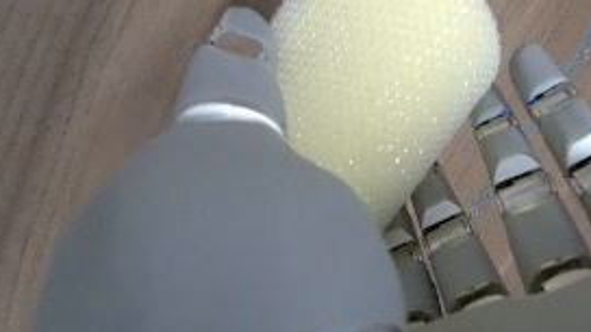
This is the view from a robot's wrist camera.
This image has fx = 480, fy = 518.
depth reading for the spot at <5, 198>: 24.2 centimetres
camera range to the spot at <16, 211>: 24.7 centimetres
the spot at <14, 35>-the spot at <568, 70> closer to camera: the spot at <14, 35>
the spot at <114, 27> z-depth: 22.1 centimetres
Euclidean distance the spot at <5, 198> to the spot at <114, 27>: 8.7 centimetres
